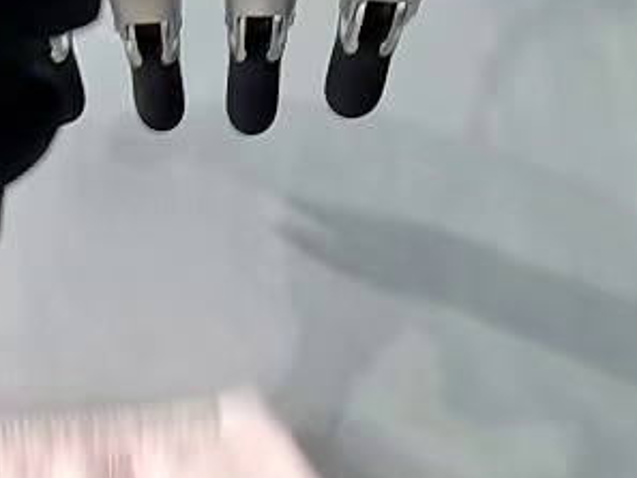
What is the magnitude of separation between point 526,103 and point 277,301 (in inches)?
4.90

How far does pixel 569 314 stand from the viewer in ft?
1.07

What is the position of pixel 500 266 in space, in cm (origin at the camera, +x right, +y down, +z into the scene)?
(7.4, 1.2, 30.3)

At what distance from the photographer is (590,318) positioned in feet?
1.08

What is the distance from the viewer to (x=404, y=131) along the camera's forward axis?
0.27m

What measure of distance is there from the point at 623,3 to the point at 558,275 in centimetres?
11.0

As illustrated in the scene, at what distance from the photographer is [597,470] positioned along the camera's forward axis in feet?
1.17

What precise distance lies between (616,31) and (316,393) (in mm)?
185

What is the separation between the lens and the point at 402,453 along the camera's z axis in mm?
303

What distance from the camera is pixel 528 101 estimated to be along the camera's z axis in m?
0.29

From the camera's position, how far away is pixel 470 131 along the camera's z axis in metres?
0.28

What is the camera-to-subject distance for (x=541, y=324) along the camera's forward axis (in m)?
0.32

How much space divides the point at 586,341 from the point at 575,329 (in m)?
0.01

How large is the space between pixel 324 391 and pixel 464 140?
0.370 feet

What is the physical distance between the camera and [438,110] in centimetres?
27.3

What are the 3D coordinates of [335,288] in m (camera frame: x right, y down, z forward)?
(0.006, 0.020, 0.271)

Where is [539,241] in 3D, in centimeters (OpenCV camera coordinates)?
(9.0, 0.2, 30.8)

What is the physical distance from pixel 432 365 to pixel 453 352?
11mm
